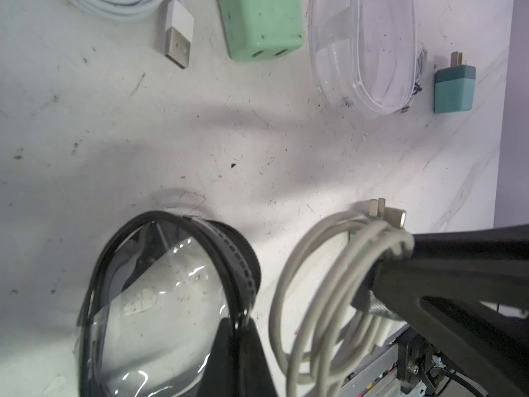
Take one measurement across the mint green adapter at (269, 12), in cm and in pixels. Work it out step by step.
True size ~ 4.3 cm
Opposite edges: (222, 17), (300, 9)
Size in the image = sqrt((300 - 222)**2 + (17 - 9)**2) = 78 px
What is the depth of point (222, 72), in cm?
14.5
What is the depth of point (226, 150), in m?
0.151
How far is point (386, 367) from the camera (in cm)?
28.8
